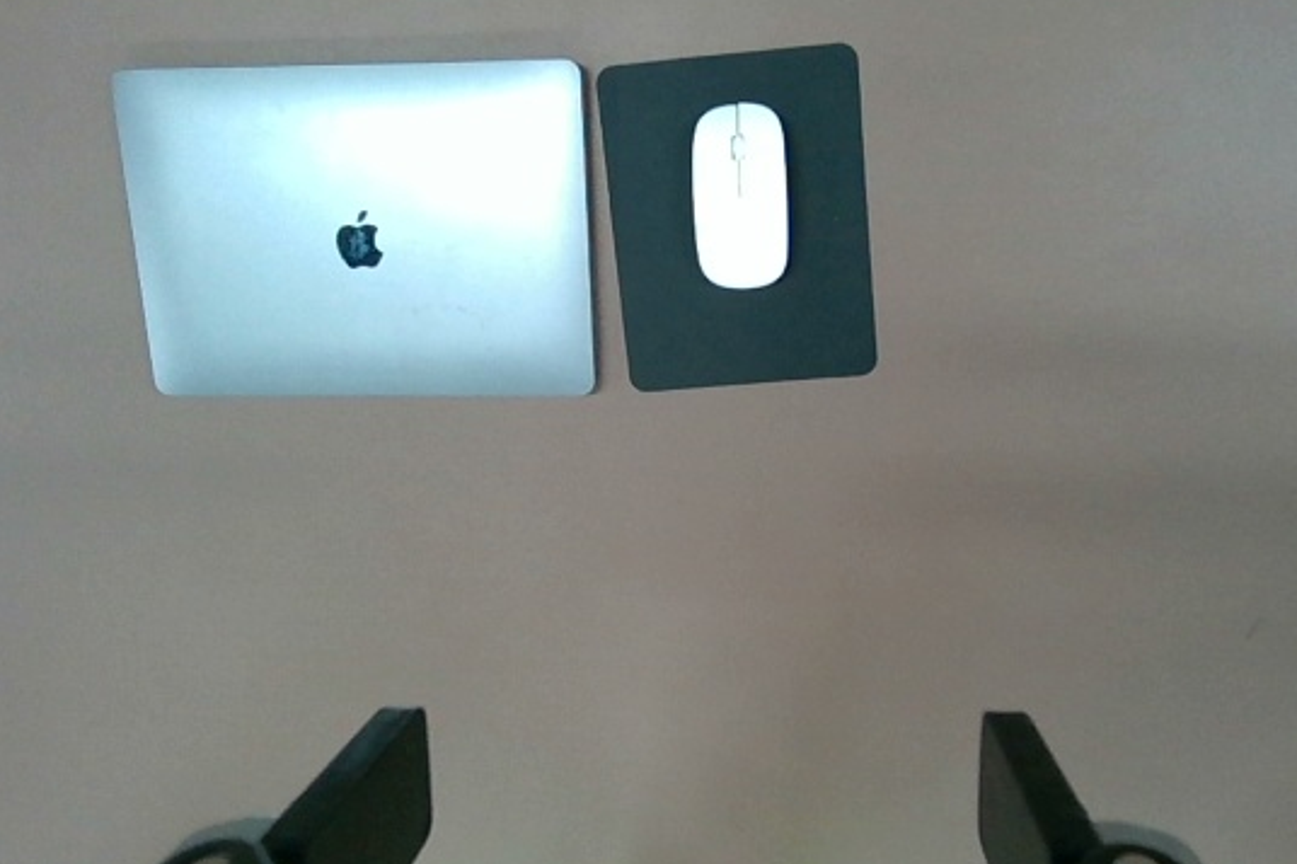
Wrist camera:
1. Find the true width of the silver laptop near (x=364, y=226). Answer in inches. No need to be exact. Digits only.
8
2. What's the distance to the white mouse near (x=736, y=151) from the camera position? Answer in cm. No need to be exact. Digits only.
59
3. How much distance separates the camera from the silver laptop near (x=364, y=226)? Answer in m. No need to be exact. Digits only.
0.60
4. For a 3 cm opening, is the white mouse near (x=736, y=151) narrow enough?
no
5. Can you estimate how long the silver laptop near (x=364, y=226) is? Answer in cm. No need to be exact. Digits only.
30
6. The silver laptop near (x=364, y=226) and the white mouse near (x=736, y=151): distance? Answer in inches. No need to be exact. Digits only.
10
